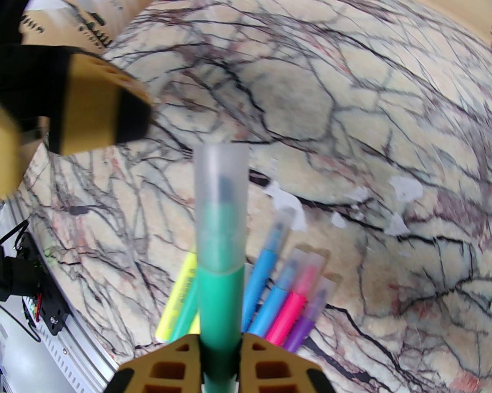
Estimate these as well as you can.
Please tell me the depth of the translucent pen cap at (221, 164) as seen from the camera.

0.062 metres

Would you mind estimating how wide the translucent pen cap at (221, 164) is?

0.013 metres

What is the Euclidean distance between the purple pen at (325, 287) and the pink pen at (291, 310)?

0.035 metres

